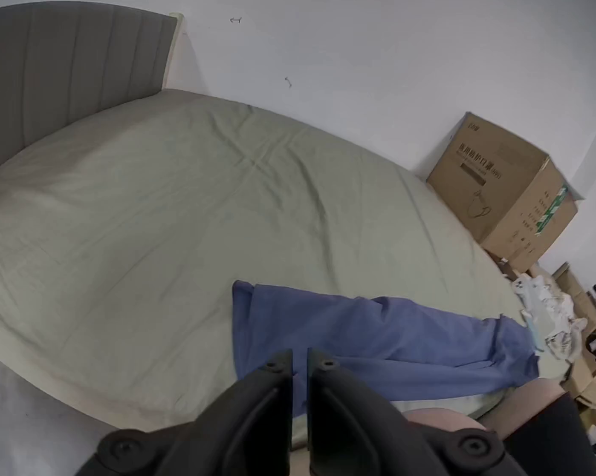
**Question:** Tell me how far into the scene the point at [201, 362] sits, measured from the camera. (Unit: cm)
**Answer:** Roughly 18.6 centimetres from the viewpoint.

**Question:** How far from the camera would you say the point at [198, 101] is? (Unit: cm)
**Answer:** 84.9 centimetres, roughly.

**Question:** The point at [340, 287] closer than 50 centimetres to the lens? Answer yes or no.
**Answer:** yes

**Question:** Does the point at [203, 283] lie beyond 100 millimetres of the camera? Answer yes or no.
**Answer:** yes

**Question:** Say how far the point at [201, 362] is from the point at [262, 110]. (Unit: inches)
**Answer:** I get 42.7 inches.

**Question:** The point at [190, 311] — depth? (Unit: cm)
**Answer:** Maybe 22.0 centimetres.

